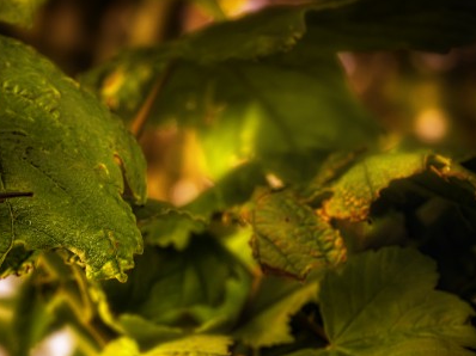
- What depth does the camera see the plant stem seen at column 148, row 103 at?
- It's roughly 37.2 cm from the lens.
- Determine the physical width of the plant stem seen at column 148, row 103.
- It's about 0.4 cm across.
